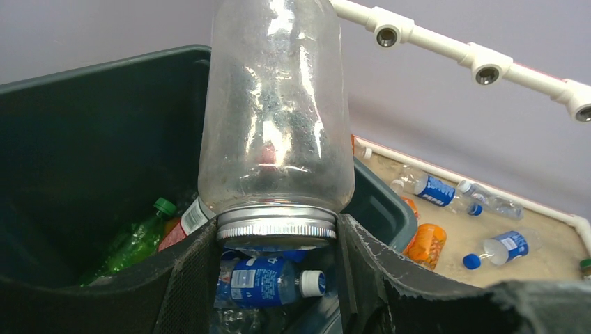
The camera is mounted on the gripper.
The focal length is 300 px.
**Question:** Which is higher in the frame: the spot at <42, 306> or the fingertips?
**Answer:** The fingertips.

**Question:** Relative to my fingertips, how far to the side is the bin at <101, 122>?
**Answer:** 0.200 m left.

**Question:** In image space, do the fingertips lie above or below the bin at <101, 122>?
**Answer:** Below.

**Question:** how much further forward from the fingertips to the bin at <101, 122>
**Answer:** 0.164 m.

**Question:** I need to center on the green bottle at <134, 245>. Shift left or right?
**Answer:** Left.

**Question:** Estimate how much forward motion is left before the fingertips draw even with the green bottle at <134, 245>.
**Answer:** 0.118 m.

